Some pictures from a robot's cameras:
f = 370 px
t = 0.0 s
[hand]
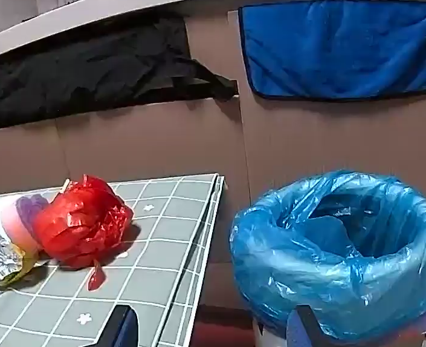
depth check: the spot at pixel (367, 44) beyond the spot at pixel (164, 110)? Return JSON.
{"estimate": false}
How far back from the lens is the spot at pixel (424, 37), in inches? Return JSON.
{"estimate_in": 20.2}
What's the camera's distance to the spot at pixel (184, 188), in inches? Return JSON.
{"estimate_in": 20.2}
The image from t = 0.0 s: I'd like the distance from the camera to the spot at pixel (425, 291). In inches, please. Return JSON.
{"estimate_in": 11.7}
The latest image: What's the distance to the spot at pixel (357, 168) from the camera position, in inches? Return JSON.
{"estimate_in": 25.4}
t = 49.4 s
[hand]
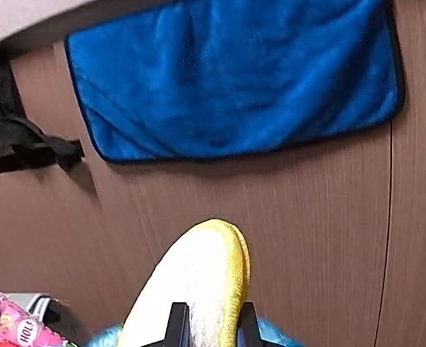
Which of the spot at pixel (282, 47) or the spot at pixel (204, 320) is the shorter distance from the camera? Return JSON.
{"estimate": "spot at pixel (204, 320)"}
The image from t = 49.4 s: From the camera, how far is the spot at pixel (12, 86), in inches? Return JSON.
{"estimate_in": 17.1}
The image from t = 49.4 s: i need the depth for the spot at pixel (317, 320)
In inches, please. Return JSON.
{"estimate_in": 19.0}
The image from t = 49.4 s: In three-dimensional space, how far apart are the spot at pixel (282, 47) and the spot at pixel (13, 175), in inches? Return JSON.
{"estimate_in": 16.5}
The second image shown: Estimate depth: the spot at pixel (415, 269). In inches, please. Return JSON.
{"estimate_in": 16.2}
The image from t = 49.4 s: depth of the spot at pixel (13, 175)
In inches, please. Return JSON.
{"estimate_in": 19.9}
